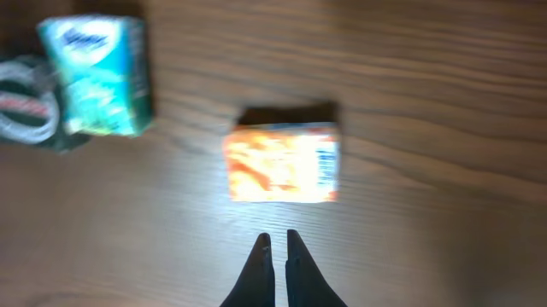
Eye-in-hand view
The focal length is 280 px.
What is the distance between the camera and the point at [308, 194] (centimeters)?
19.5 cm from the camera.
